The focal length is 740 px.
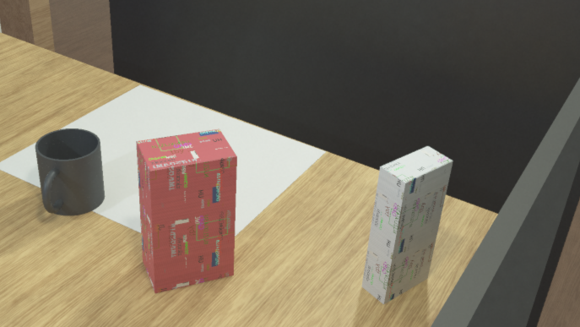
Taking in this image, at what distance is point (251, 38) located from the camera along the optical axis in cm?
155.5

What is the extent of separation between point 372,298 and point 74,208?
0.41 metres

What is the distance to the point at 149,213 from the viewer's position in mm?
824

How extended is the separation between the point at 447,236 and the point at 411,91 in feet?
1.54

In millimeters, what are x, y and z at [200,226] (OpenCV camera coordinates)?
(-102, 72, 851)

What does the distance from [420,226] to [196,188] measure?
0.26m

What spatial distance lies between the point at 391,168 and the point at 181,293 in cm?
29.1

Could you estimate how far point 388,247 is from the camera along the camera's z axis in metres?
0.85

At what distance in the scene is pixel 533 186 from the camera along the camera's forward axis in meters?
0.62

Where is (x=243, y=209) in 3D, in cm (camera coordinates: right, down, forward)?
(-6.4, 6.3, 102.9)

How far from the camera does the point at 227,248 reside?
886mm

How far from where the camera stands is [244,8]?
1529mm

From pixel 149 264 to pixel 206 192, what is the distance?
0.418 feet

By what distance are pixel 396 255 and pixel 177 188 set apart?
0.26m

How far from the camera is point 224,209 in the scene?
0.85 meters

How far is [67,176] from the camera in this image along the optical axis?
0.96m

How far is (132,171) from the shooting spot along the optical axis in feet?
3.57

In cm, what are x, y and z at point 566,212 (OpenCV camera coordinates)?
(51.4, 9.1, 135.4)
